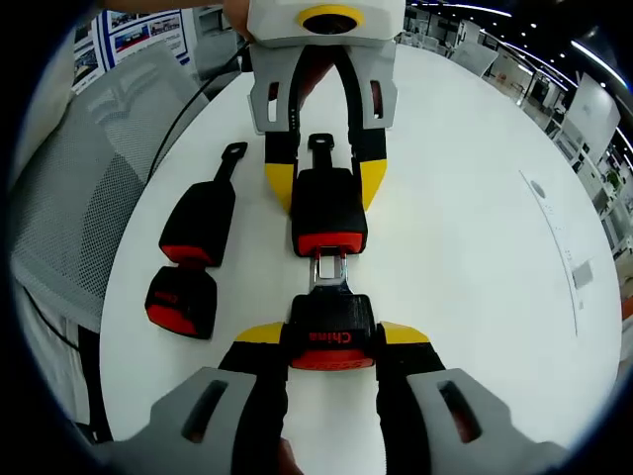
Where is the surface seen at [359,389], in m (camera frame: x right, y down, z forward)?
(0.024, 0.101, 0.110)

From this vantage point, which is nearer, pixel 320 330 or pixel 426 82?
pixel 320 330

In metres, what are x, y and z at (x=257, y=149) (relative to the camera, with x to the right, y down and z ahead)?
(-0.079, -0.104, 0.231)

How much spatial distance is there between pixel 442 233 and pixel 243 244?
0.588 ft

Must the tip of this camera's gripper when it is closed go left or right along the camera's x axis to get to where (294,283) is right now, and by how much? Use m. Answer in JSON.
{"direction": "left", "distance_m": 0.025}

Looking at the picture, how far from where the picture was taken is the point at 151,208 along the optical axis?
18.4 cm

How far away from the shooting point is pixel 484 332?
125mm

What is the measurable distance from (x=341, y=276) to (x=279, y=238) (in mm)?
61

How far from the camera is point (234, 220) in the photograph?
17.7 centimetres

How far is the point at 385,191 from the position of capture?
20.0 centimetres

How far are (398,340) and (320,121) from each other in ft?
0.919

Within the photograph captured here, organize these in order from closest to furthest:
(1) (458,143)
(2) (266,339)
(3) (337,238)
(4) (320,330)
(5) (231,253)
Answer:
(2) (266,339)
(4) (320,330)
(3) (337,238)
(5) (231,253)
(1) (458,143)

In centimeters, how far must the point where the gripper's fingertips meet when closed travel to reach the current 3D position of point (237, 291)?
7.3

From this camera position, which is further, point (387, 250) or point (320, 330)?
point (387, 250)

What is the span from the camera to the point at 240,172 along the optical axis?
0.209 metres

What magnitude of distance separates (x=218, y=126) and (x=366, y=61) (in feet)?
0.873

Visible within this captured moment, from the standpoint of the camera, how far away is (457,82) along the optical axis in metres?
0.415

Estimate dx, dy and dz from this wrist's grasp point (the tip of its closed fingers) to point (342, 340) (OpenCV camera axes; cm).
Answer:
(0.7, -0.4, -2.0)

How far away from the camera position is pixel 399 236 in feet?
0.568

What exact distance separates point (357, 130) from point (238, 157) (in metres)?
0.147

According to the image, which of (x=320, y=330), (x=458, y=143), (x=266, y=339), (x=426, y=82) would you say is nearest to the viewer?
(x=266, y=339)

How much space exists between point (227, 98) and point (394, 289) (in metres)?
0.446

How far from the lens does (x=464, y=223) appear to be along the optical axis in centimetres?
18.4

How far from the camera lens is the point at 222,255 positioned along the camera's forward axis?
0.490 feet

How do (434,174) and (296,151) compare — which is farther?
(434,174)

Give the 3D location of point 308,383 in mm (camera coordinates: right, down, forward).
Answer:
(-10, 96, 112)

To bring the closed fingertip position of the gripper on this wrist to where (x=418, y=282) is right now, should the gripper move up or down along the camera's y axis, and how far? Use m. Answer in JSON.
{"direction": "up", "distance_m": 0.025}
